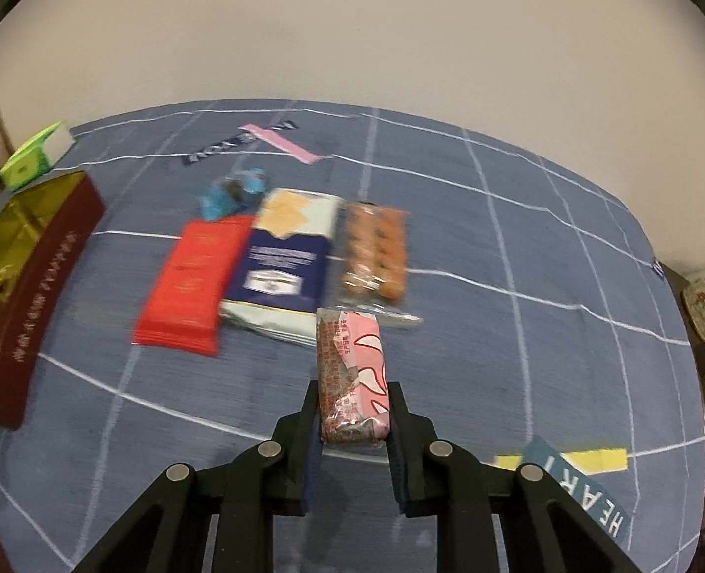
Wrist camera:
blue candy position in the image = (232,194)
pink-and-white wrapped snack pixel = (353,373)
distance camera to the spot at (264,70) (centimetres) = 35.2
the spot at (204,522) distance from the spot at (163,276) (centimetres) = 16.2
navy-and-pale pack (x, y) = (281,269)
